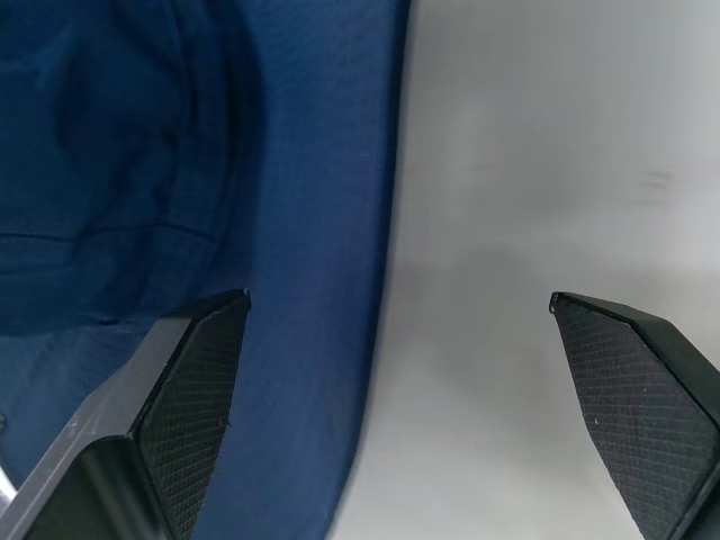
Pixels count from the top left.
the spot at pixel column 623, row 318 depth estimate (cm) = 8
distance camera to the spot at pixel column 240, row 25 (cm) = 14
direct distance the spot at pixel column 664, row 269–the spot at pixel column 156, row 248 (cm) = 14
